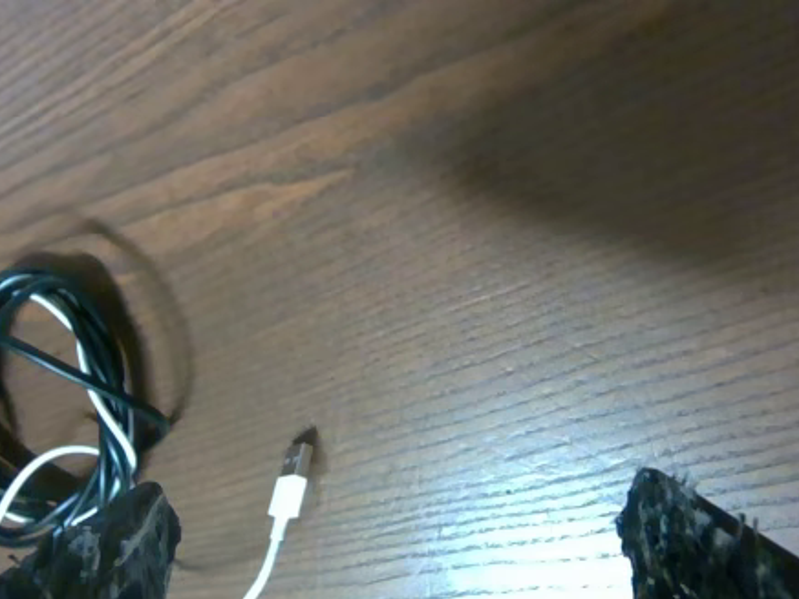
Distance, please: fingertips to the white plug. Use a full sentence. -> Distance from the claw tips to the white plug is estimated at 13.1 cm.
